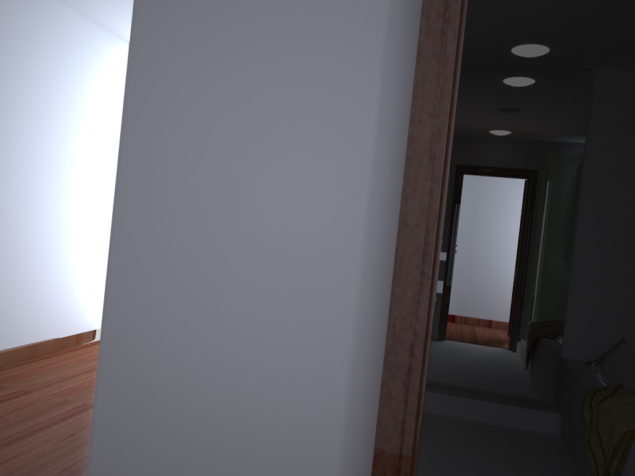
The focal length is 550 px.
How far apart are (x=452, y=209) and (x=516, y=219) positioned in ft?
1.35

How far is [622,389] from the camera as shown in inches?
103

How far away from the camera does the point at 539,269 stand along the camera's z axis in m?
3.60

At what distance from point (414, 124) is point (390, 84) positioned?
0.43 feet

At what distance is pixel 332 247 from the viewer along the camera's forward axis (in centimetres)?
126

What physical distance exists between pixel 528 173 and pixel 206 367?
9.59 feet

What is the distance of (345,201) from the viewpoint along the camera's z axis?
1.25 metres

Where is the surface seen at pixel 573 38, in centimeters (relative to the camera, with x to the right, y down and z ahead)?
(143, -111, 307)

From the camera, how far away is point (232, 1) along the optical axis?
1.33 metres

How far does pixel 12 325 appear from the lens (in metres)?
3.64

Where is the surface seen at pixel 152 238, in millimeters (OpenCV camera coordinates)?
(-412, 2, 1376)

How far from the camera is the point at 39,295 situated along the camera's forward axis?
386 centimetres

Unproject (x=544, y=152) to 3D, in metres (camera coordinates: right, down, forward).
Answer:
(1.49, -0.56, 3.60)

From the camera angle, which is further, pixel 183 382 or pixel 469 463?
pixel 469 463

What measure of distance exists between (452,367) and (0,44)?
11.5 ft

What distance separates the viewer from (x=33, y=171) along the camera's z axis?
3.68 metres

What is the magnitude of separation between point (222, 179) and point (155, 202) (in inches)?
7.4

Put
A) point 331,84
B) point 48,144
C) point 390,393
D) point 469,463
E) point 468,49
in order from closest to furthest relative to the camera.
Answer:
point 390,393 → point 331,84 → point 469,463 → point 468,49 → point 48,144

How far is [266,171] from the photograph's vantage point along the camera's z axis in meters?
1.30

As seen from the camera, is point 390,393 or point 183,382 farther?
point 183,382

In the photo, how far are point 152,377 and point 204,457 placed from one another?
0.24 meters

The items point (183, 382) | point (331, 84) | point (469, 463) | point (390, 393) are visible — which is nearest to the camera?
point (390, 393)

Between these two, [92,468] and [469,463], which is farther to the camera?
[469,463]
